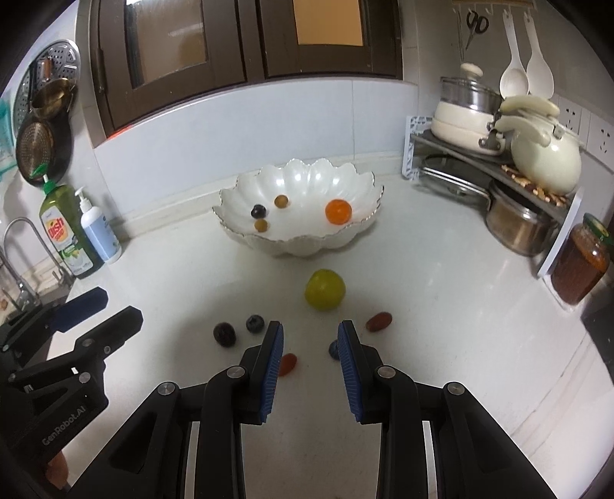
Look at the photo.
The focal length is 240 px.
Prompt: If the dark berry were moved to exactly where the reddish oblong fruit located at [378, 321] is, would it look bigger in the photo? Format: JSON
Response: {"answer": "yes"}

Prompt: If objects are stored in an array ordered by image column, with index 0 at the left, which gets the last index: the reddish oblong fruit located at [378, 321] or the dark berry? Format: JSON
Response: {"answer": "the reddish oblong fruit"}

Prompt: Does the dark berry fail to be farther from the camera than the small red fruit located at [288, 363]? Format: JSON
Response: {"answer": "no"}

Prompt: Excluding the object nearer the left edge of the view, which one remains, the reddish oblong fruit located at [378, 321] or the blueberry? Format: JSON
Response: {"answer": "the reddish oblong fruit"}

